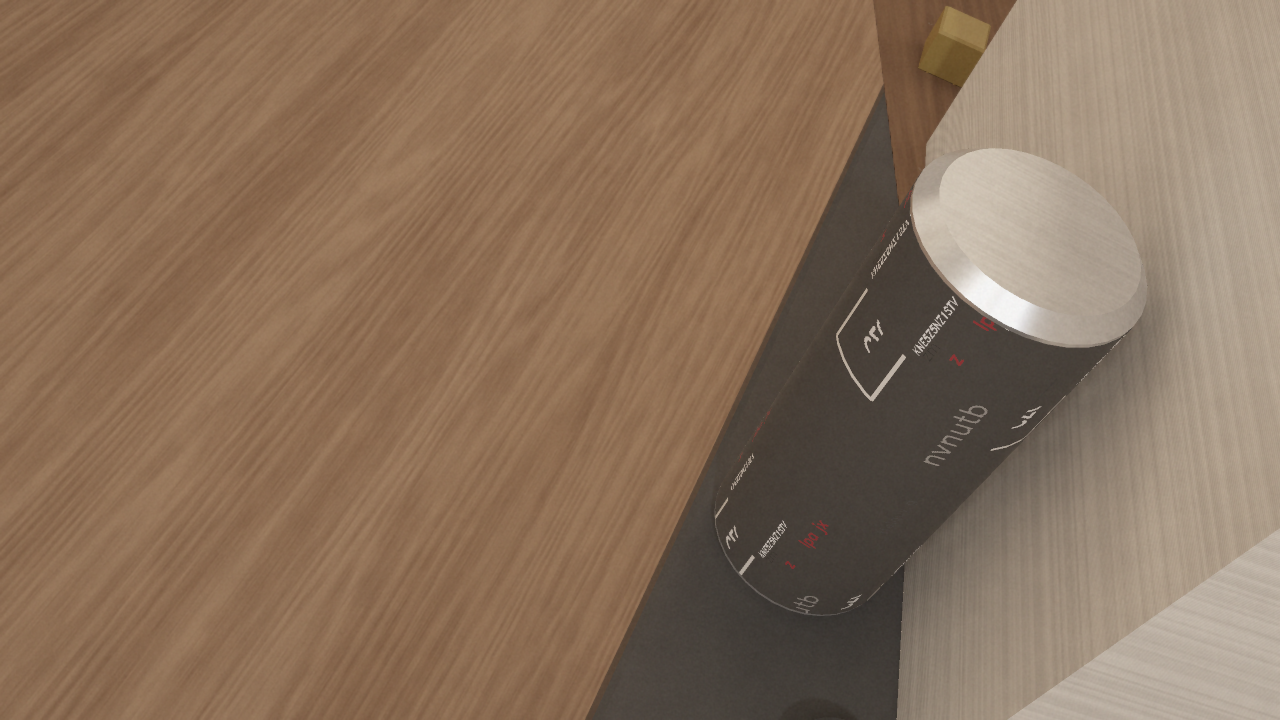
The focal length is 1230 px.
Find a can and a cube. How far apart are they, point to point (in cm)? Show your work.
Can: at (928, 374), depth ≈ 25.4 cm
Cube: at (954, 46), depth ≈ 49.1 cm
Difference across the image ≈ 14.5 cm
Depth difference = 49.1 − 25.4 = 23.7 cm
Distance = √(difference across the image² + depth difference²) = √(14.5² + 23.7²) = 27.8 cm
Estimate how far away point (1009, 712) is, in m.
0.268
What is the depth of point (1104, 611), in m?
0.243
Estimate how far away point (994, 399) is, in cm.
25.2
